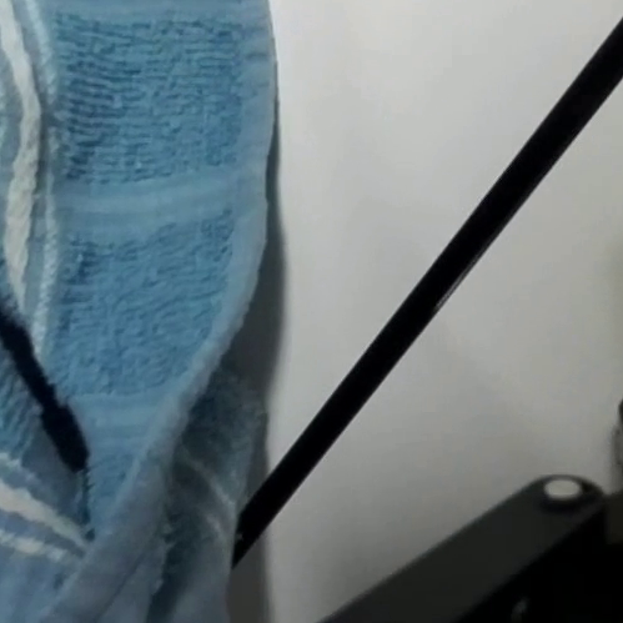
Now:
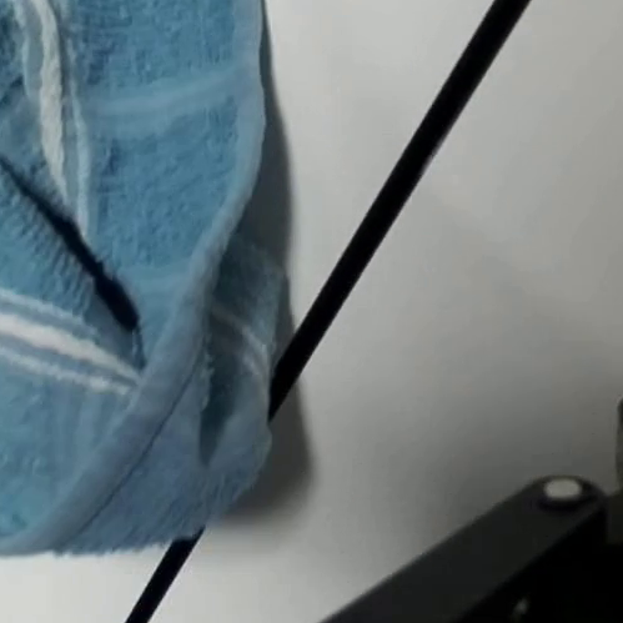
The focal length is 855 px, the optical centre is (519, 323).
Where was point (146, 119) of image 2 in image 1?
[129, 222]
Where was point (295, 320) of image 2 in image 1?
[269, 464]
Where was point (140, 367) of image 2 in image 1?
[82, 526]
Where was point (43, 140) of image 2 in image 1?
[5, 239]
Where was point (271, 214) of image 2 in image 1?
[258, 340]
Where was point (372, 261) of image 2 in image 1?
[370, 406]
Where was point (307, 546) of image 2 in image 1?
out of view
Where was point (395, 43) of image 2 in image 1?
[422, 167]
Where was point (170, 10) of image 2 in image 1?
[172, 106]
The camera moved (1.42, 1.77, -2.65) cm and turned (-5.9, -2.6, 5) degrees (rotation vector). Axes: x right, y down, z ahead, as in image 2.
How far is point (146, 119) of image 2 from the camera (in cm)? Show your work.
Match in image 1: (129, 222)
Lens distortion: small
Corrected for the turn = (129, 222) rotated by (5.9, 2.6, -5) degrees = (158, 167)
Parallax in y = 167 − 119 = 48 px
Pixels from centre = 167 − 323 = -156 px
Depth = (focal length × move down − pixels from centre × move ahead) ÷ parallax = (855 × 1.77 − (-156) × (-2.65)) ÷ 48 = (1513.35 − 413.4) ÷ 48 = 1099.95 ÷ 48 = 22.9 cm
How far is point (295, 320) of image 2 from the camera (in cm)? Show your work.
Match in image 1: (269, 464)
Lens distortion: small
Corrected for the turn = (269, 464) rotated by (5.9, 2.6, -5) degrees = (323, 393)
Parallax in y = 393 − 320 = 73 px
Pixels from centre = 393 − 323 = 70 px
Depth = (focal length × move down − pixels from centre × move ahead) ÷ parallax = (855 × 1.77 − 70 × (-2.65)) ÷ 73 = (1513.35 − (-185.5)) ÷ 73 = 1698.85 ÷ 73 = 23.3 cm
